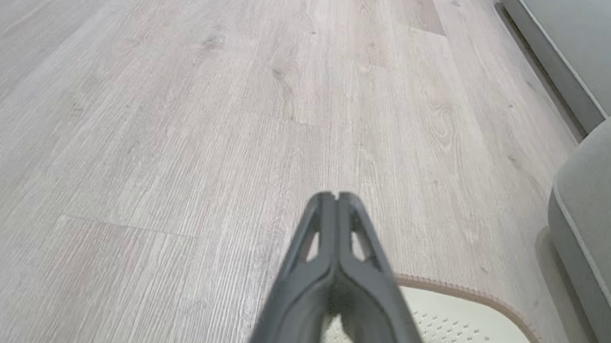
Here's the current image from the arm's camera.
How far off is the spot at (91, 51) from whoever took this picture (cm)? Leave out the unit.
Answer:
89.4
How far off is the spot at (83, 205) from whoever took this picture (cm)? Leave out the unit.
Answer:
63.8
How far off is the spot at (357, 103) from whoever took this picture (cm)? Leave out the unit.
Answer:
95.6
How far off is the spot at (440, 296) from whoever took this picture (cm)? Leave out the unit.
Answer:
47.0
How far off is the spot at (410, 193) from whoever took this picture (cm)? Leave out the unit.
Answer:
78.4
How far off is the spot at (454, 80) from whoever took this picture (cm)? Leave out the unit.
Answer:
113.2
